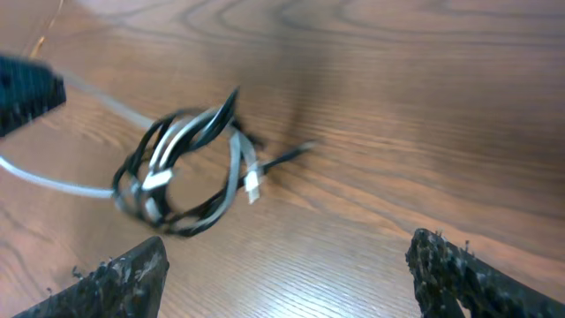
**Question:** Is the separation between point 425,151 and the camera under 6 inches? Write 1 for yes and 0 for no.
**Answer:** 0

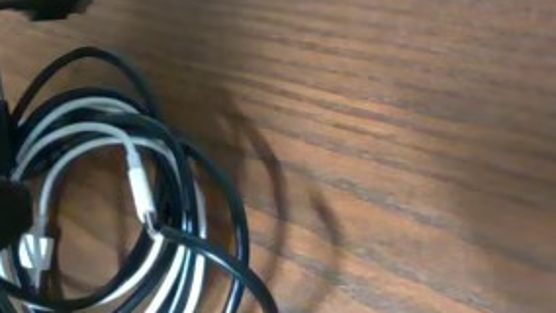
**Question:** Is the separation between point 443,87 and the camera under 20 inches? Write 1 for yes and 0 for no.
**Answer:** 1

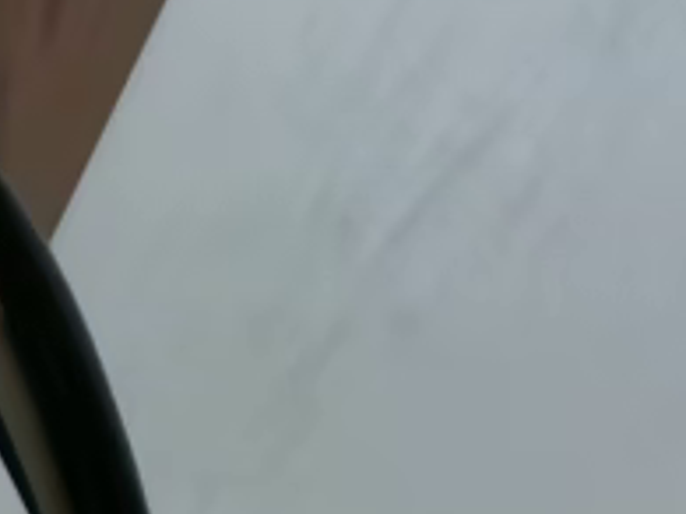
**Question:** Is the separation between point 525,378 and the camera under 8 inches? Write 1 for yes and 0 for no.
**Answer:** 0

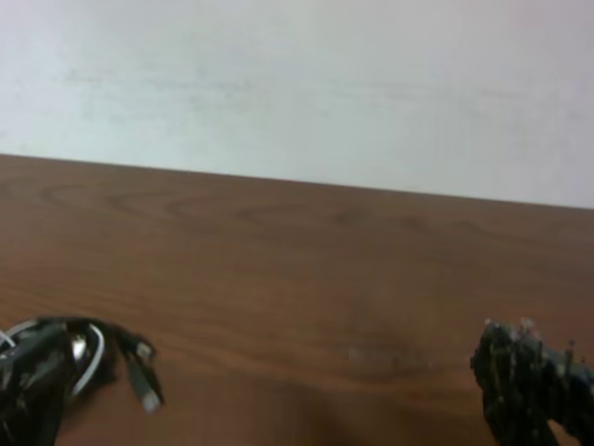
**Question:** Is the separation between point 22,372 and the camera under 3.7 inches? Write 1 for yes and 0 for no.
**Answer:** 1

